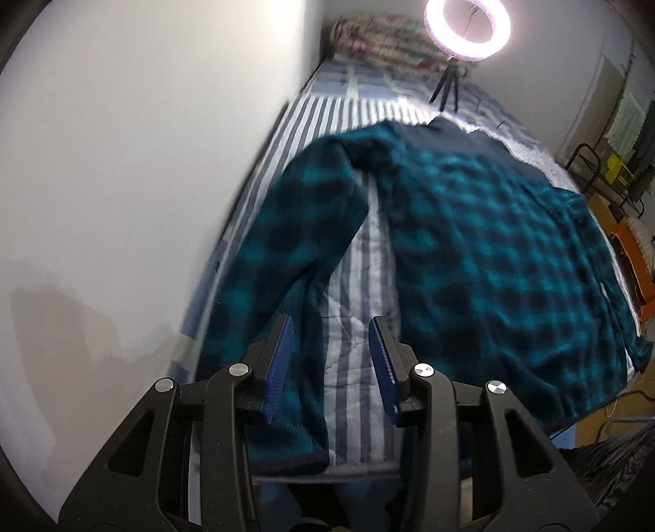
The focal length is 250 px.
- Please report the distance between the lens and pixel (149, 318). Measure in centimeters. No need to be exact. Just the number.
= 18
- Compute the depth of pixel (364, 421) in camera coordinates. Measure in centimeters. No need to be exact. Just the number.
= 18
- How far back from pixel (156, 196) is pixel (376, 65) along the optical axis, in centimeters? No need to be exact. Just the number.
= 76
- Can you tell how far pixel (468, 364) is from the camera, in centimeters? No need to be exact. Just the number.
= 20
- depth from camera for pixel (407, 406)
Measure in centimeters. No need to be exact. Just the number.
= 6
- Depth to pixel (193, 397), please. Measure in centimeters. No need to be exact. Just the number.
= 6
